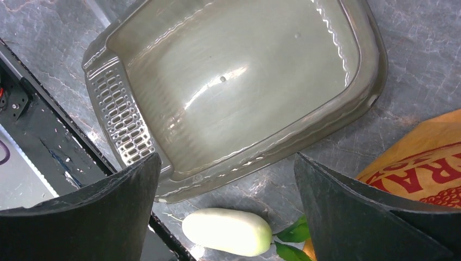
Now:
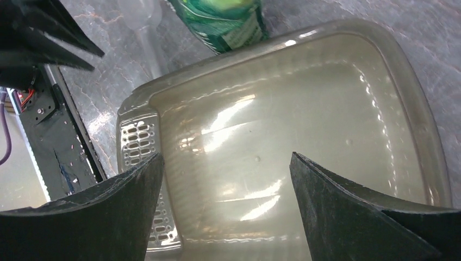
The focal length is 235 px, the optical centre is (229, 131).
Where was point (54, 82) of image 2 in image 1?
[20, 76]
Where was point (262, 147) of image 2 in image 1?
[224, 67]
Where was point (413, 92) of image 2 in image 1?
out of view
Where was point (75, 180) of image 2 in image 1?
[67, 159]
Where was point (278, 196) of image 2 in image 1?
[248, 107]
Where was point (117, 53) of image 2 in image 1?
[71, 28]
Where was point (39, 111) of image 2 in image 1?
[14, 106]
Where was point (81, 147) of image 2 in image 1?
[64, 127]
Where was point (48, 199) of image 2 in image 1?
[48, 187]
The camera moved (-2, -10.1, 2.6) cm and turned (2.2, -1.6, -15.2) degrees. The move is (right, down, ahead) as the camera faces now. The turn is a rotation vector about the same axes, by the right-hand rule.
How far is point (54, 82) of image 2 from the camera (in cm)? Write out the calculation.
Match in image 1: (20, 76)
Lens distortion: small
Corrected for the turn = (20, 76) rotated by (-2.2, 1.6, 15.2) degrees = (53, 36)
Disparity in y = 36 - 82 = -46 px
Pixels from centre = 36 - 131 = -95 px
Depth = (focal length * move down - pixels from centre * move ahead) / disparity = (235 * (-10.1) - (-95) * 2.6) / (-46) = (-2373.5 - (-247)) / (-46) = -2126.5 / (-46) = 46.2 cm
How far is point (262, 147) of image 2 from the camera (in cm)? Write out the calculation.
Match in image 1: (224, 67)
Lens distortion: small
Corrected for the turn = (224, 67) rotated by (-2.2, 1.6, 15.2) degrees = (246, 78)
Disparity in y = 78 - 147 = -69 px
Pixels from centre = 78 - 131 = -53 px
Depth = (focal length * move down - pixels from centre * move ahead) / disparity = (235 * (-10.1) - (-53) * 2.6) / (-69) = (-2373.5 - (-137.8)) / (-69) = -2235.7 / (-69) = 32.4 cm
